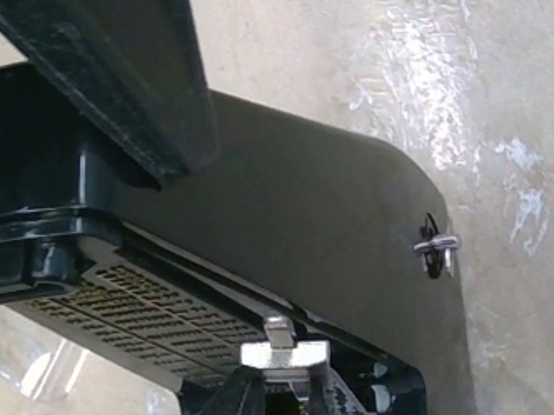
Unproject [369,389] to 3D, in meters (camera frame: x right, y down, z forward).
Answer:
(0.024, 0.048, 0.186)

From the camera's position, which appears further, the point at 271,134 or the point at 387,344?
the point at 387,344

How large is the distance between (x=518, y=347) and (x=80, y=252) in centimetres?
20.3

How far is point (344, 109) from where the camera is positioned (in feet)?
1.017

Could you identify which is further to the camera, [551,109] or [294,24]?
[294,24]

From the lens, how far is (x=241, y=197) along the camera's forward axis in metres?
0.135

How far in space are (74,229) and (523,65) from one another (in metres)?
0.232

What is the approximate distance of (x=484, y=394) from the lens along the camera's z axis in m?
0.265

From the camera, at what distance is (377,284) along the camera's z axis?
0.181 metres

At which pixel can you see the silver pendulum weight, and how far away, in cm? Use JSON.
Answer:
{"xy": [287, 355], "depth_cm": 14.0}

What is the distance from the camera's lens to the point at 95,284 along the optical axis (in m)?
0.118

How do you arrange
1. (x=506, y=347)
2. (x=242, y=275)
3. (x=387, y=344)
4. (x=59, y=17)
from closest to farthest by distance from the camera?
(x=59, y=17) → (x=242, y=275) → (x=387, y=344) → (x=506, y=347)

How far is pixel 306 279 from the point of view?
14.8cm

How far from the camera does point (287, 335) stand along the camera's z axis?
141mm

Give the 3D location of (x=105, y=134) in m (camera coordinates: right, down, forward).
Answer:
(-0.024, -0.010, 0.103)

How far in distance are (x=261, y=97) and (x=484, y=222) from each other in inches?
4.36

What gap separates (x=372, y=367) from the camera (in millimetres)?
180

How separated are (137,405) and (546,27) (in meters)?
0.229
